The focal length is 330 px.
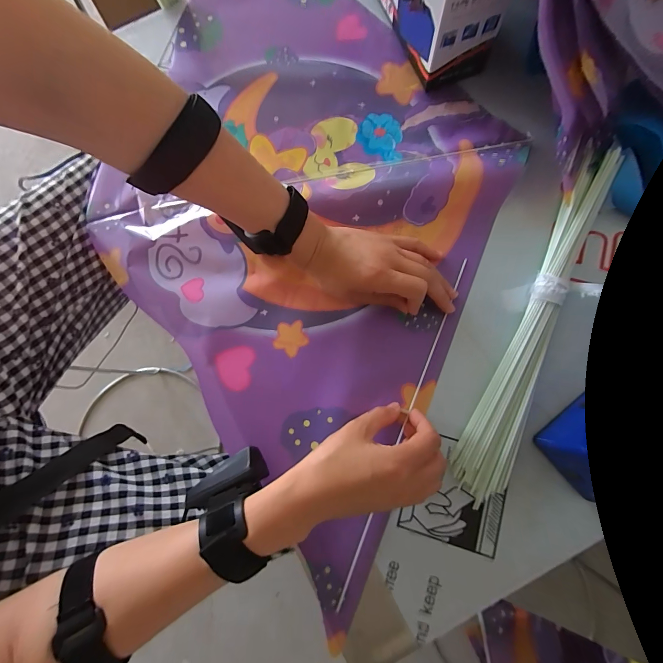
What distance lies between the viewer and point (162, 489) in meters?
0.336

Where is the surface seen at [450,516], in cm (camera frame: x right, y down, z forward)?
(11.2, 17.4, 30.9)

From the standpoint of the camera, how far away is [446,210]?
0.365 metres

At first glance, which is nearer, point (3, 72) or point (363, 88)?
point (3, 72)

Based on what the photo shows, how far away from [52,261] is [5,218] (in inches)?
2.51

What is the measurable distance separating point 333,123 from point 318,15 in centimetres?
16.1

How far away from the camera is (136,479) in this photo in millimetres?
337

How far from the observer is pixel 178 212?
0.384m

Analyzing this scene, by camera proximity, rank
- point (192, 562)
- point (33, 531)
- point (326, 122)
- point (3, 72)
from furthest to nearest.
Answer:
point (326, 122), point (33, 531), point (192, 562), point (3, 72)

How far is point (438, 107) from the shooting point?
39.5 cm

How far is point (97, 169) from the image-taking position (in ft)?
1.366

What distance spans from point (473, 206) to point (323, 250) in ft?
0.581

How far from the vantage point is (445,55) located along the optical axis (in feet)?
1.178

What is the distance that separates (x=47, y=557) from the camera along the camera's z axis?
0.908 feet

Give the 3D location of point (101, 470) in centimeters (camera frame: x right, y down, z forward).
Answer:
(-22.9, 13.8, 32.7)

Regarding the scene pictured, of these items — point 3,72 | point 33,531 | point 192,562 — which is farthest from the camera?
point 33,531

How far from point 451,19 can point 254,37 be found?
0.818ft

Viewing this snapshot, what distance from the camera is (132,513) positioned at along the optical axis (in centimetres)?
31.2

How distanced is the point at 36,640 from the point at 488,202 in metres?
0.507

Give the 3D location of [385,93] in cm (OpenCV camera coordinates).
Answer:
(6.6, -29.0, 40.0)

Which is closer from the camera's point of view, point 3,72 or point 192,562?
point 3,72

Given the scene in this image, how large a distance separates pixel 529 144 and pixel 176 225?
0.412 meters

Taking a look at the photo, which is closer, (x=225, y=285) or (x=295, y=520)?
(x=295, y=520)
